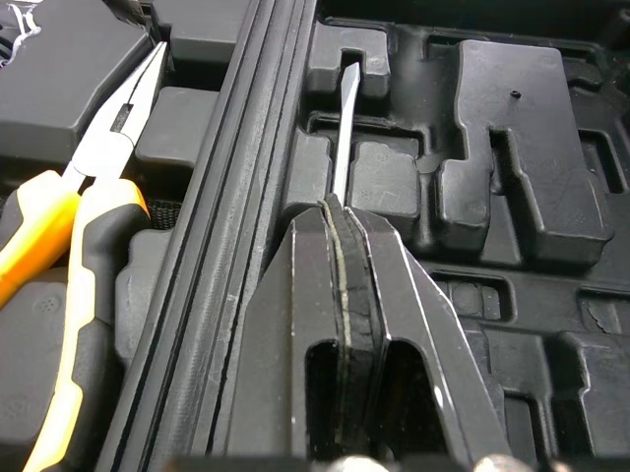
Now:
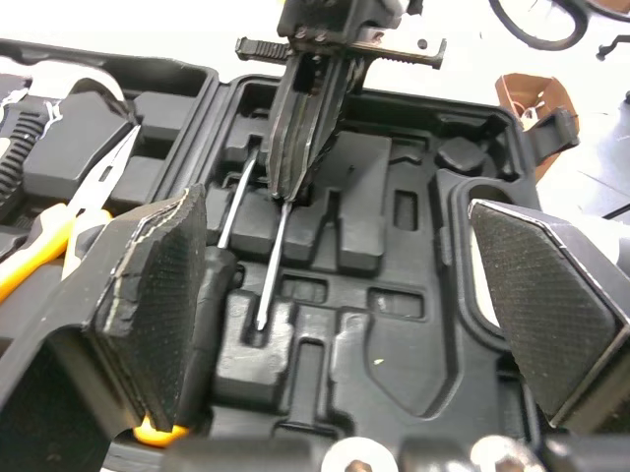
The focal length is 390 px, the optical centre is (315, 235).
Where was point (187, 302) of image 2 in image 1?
on the gripper
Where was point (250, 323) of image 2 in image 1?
hidden
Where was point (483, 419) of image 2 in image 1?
out of view
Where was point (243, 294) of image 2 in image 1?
hidden
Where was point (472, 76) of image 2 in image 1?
out of view
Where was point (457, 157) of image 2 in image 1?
out of view
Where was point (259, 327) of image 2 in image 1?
hidden
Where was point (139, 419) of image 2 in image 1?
on the gripper
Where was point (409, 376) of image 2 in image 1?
out of view
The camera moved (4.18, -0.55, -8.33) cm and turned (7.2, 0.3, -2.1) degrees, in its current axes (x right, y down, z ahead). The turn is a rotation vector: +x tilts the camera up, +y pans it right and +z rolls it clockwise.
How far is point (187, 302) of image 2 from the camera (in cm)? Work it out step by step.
Same point in image 1: it moves with the camera, so can't triangulate
Depth ≈ 8.0 cm
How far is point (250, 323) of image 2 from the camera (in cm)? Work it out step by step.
Same point in image 1: hidden, so can't triangulate
Depth ≈ 17.3 cm
